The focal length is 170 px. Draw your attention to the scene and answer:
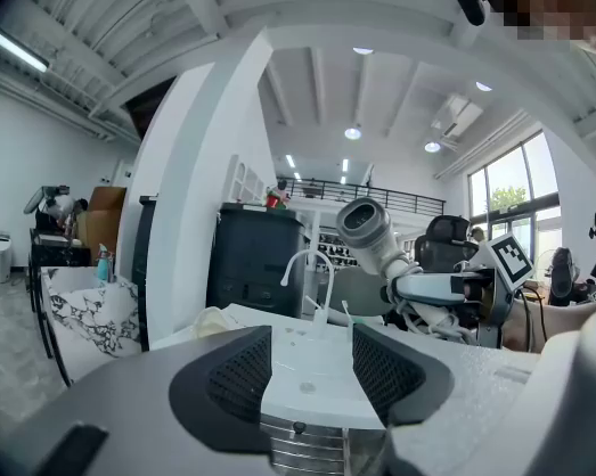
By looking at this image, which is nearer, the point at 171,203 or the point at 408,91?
the point at 171,203

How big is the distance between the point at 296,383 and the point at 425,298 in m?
0.60

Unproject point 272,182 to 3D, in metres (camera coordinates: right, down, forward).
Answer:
(-0.631, -1.365, 4.162)

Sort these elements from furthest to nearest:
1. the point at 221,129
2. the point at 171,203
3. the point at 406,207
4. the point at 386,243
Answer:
1. the point at 406,207
2. the point at 221,129
3. the point at 171,203
4. the point at 386,243

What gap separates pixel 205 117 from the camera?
736 mm

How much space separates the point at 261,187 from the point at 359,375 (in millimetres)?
3288

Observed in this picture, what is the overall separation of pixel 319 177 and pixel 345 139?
1832 mm

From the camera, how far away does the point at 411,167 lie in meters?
5.79

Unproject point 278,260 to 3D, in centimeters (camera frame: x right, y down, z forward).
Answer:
(-10.7, 12.2, 94.6)

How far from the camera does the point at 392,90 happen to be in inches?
149.20

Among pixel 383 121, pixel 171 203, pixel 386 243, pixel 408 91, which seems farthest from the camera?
pixel 383 121

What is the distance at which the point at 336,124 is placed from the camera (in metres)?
5.74

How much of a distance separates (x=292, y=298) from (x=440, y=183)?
25.950 feet

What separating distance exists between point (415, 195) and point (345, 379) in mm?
7233

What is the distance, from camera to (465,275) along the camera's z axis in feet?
0.48

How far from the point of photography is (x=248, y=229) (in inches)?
38.13

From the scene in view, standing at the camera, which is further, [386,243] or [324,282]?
[324,282]

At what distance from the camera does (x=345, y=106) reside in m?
5.07

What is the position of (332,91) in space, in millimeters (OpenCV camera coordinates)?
(1025, -4855, 4609)

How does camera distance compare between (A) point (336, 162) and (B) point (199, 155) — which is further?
(A) point (336, 162)

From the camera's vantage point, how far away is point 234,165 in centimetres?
219.0

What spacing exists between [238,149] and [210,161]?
2.03m

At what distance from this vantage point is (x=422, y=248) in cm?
92.4
